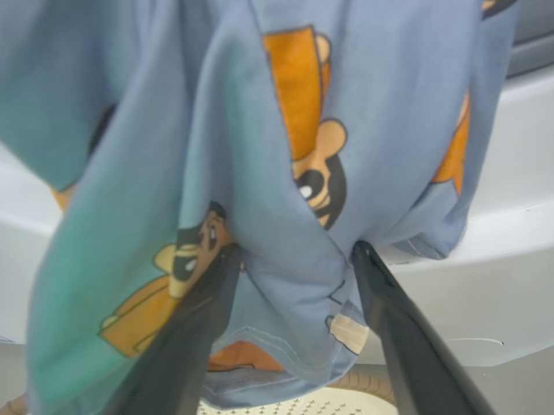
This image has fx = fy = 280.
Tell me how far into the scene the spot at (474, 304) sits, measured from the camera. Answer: Its depth is about 0.150 metres.
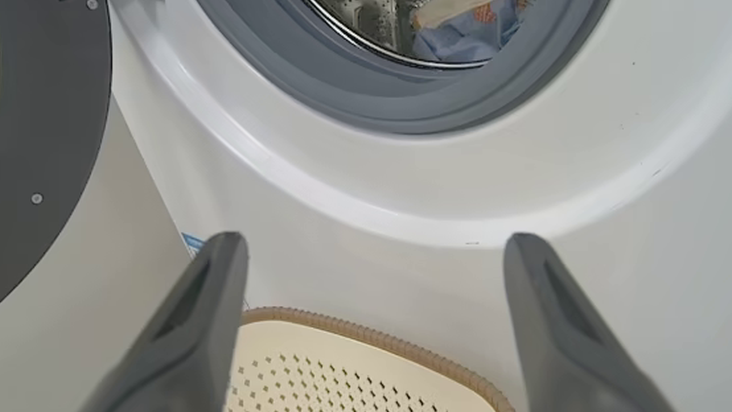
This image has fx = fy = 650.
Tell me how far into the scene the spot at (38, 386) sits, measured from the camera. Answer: Its depth is about 0.698 metres.
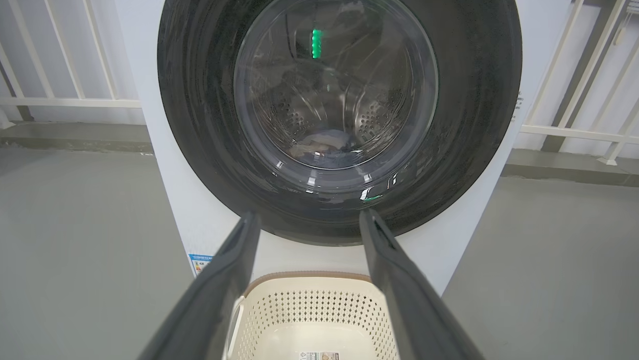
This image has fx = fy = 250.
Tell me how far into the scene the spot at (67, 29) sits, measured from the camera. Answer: Its depth is about 0.847 metres.
